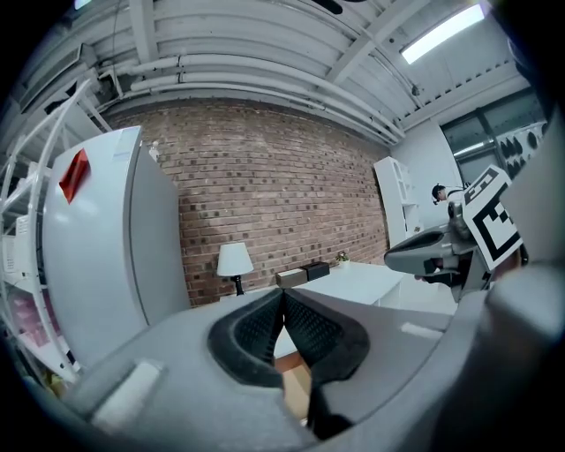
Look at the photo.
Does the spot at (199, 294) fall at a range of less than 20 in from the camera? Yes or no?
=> no
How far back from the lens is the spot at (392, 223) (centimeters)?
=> About 151.1 cm from the camera.
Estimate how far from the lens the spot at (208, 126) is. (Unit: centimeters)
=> Maybe 94.1 cm.
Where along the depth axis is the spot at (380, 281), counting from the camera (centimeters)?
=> 71.3 cm or so.
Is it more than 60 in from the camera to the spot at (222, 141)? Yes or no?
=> no
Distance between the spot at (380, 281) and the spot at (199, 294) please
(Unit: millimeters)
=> Around 1228 mm.
